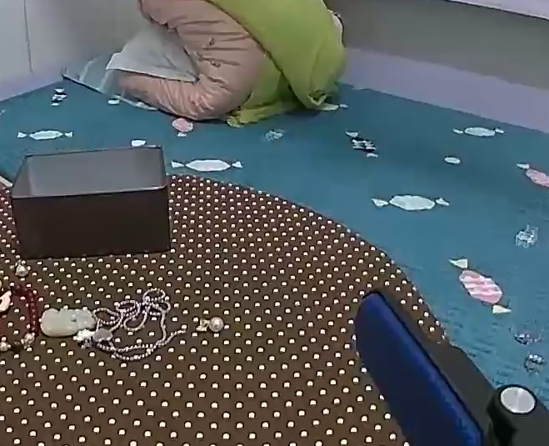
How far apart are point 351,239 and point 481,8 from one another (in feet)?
4.341

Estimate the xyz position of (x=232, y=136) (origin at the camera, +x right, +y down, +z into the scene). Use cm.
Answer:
(-11.8, -24.3, 143.1)

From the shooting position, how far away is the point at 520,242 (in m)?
0.998

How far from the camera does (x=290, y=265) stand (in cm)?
46.7

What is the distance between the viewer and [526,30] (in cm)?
141.2

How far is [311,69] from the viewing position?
1484 millimetres

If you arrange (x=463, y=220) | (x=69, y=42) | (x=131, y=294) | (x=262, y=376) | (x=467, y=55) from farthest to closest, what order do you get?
(x=69, y=42)
(x=467, y=55)
(x=463, y=220)
(x=131, y=294)
(x=262, y=376)

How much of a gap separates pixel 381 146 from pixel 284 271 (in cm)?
101.3

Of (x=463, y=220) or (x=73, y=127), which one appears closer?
(x=463, y=220)

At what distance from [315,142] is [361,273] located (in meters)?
0.986

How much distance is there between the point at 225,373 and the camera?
0.355 m

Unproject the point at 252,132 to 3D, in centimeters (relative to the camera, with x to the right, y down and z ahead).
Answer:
(-6.0, -25.4, 144.8)

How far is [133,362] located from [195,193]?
0.838 feet

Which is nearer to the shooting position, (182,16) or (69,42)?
(182,16)

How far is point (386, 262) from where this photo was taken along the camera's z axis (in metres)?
0.476

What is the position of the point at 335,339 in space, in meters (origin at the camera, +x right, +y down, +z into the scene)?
(0.049, 0.090, 0.389)

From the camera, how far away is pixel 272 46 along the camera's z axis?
1.417m

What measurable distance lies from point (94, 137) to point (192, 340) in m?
1.138

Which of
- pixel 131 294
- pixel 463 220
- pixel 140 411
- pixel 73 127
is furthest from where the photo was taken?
pixel 73 127

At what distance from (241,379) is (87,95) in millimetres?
1529

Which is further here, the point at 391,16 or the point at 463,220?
the point at 391,16

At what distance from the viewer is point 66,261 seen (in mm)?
449

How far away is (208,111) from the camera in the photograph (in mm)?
1466
